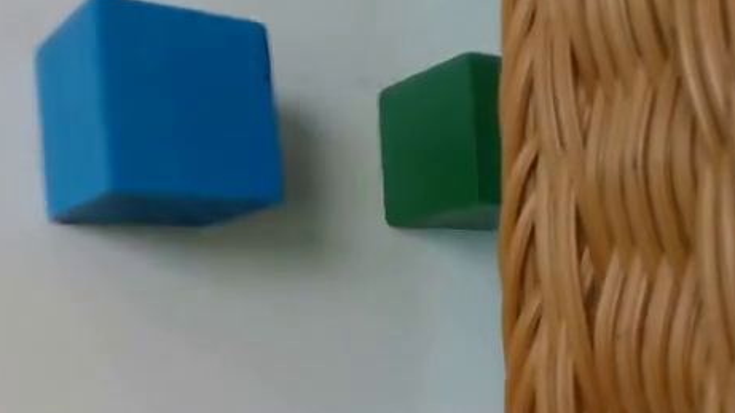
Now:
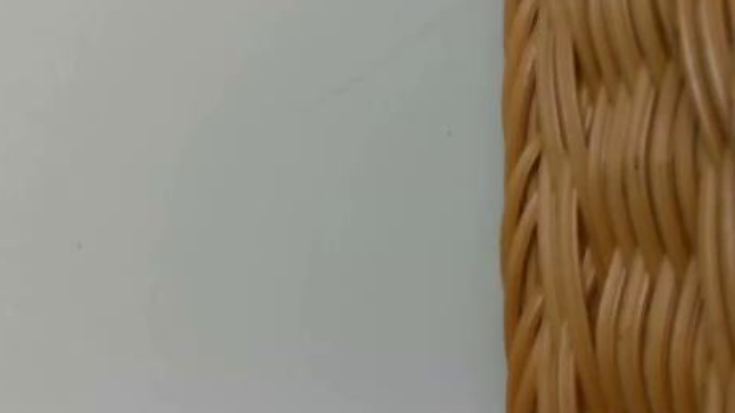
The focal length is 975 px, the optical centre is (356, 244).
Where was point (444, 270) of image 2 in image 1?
out of view
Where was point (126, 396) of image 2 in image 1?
out of view
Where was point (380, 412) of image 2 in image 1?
out of view
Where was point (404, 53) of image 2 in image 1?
out of view
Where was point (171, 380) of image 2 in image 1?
out of view
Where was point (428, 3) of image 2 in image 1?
out of view
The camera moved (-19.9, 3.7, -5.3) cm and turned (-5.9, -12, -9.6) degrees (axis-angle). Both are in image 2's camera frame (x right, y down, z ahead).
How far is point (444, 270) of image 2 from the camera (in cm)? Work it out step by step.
In image 1: out of view, so can't triangulate
Depth ≈ 29.1 cm
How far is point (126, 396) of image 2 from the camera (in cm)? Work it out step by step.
In image 1: out of view, so can't triangulate
Depth ≈ 25.6 cm
